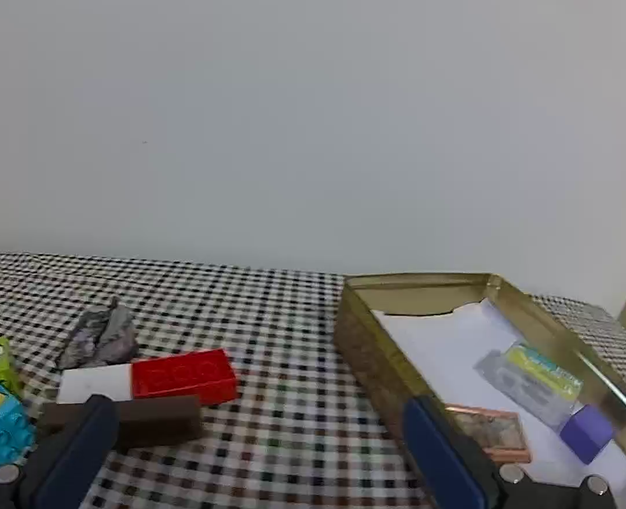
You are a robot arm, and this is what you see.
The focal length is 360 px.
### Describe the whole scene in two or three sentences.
A table covered with a black-and-white checked cloth stands in front of a plain pale wall. On the left are a red toy brick, a white block, a dark brown bar, a crumpled grey object and some bright green and blue items, while on the right an open gold-coloured box holds a few small things on a white lining. Dark gripper parts show along the bottom edge.

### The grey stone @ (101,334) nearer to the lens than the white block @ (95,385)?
No

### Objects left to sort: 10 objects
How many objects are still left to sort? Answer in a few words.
10 objects

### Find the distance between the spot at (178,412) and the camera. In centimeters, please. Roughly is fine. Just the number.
17

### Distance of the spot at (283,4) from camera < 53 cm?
Yes

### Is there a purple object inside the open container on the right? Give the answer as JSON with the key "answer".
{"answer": "yes"}

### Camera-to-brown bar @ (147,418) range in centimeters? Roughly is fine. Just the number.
16

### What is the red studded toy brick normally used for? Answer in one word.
Building

